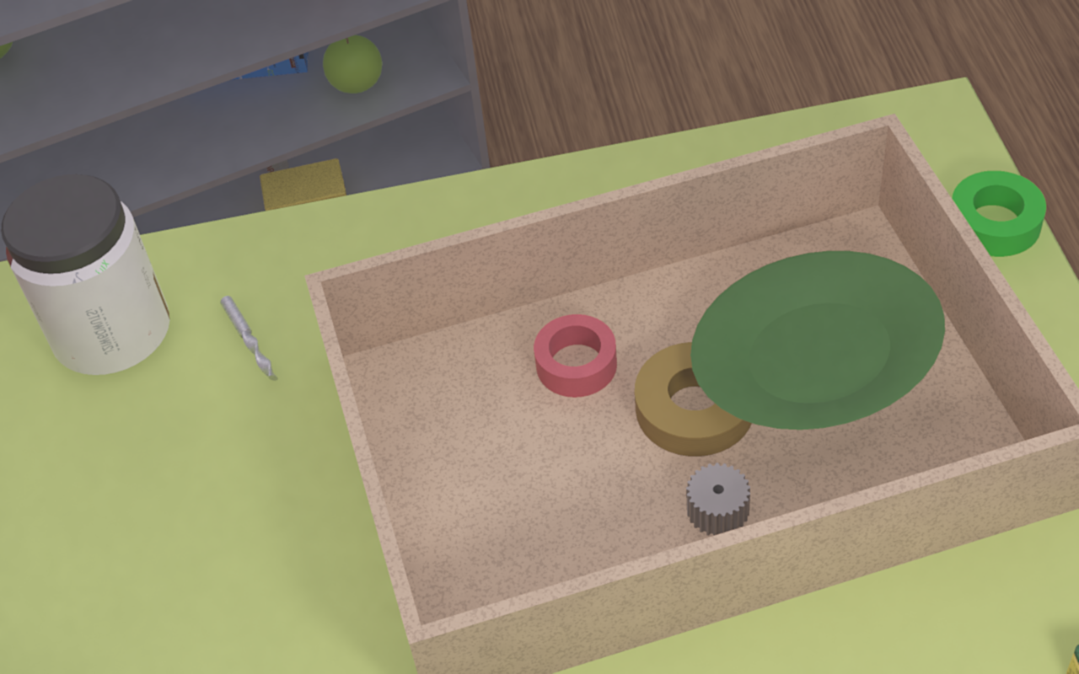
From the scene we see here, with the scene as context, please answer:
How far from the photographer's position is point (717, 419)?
36.88 inches

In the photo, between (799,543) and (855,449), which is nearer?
(799,543)

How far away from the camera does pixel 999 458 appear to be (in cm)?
84.2

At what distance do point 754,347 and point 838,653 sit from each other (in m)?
0.195

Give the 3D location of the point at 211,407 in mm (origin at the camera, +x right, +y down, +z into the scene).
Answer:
(-203, 44, 999)

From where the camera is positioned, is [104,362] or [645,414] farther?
[104,362]

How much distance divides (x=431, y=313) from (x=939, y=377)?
31.3cm

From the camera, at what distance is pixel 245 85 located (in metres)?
2.054

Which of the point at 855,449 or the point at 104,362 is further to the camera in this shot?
the point at 104,362

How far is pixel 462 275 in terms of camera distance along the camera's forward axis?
99.1cm

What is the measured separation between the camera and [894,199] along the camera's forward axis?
1.028 metres

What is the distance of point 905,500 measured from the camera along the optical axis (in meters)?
0.840

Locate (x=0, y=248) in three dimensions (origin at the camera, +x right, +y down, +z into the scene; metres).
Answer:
(-0.636, -0.104, 1.903)

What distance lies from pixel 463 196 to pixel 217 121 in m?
0.997

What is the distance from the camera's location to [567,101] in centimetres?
222.0

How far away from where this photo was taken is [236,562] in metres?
0.926

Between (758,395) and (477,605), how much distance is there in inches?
7.89
